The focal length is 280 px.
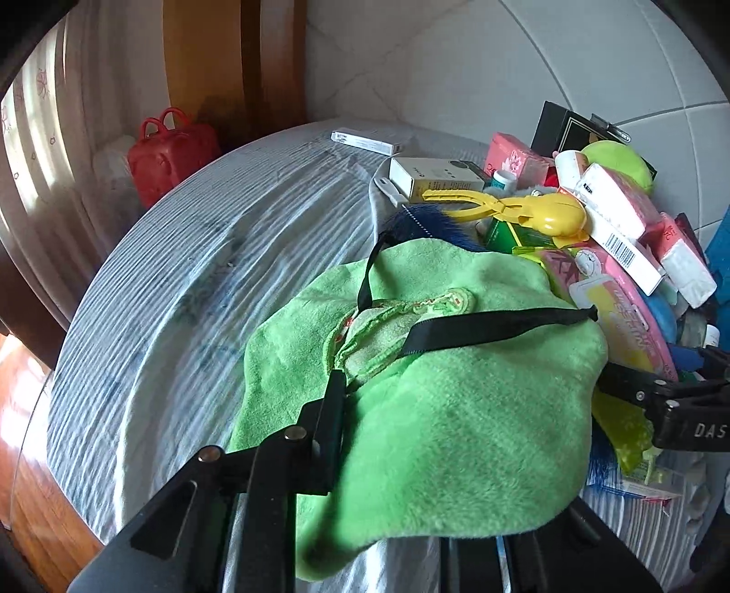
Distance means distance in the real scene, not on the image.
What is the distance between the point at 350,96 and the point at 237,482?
2.581ft

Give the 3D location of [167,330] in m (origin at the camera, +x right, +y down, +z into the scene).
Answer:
(-0.163, 0.016, 0.189)

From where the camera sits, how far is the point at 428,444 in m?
0.065

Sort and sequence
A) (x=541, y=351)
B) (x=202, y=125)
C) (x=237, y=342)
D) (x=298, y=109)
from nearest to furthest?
1. (x=541, y=351)
2. (x=237, y=342)
3. (x=202, y=125)
4. (x=298, y=109)

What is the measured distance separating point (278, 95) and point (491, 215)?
0.606 m

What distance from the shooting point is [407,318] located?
14.8 centimetres

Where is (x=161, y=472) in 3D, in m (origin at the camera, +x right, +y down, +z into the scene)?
(-0.138, 0.110, 0.127)

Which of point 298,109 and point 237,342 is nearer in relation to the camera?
point 237,342

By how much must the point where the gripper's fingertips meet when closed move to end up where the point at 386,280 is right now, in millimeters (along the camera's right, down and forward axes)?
(14, -53, 47)

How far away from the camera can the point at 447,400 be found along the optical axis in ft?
0.242

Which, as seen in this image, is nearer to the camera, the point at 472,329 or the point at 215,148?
the point at 472,329

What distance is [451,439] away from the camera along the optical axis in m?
0.064

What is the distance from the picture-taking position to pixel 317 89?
56.7cm

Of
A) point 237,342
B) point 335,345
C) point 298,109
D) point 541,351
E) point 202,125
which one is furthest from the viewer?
point 298,109

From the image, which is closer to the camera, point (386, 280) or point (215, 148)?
point (386, 280)

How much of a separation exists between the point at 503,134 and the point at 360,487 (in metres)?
0.501

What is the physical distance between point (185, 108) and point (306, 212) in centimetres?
67.8

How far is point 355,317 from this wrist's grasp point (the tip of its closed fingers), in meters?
0.043

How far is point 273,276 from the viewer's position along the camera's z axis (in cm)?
24.0

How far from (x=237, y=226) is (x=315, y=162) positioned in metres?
0.190

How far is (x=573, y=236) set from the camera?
0.626ft

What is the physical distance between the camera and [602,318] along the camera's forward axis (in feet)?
0.430

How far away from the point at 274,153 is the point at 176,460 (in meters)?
0.471

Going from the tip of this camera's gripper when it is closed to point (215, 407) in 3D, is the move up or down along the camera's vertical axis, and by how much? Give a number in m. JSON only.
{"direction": "down", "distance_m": 0.032}

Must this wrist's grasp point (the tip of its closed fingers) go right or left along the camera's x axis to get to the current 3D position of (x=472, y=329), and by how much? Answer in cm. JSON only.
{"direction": "right", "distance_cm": 3.8}

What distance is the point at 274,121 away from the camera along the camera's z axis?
0.567 metres

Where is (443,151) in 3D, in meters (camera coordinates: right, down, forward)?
(0.154, -0.312, 0.474)
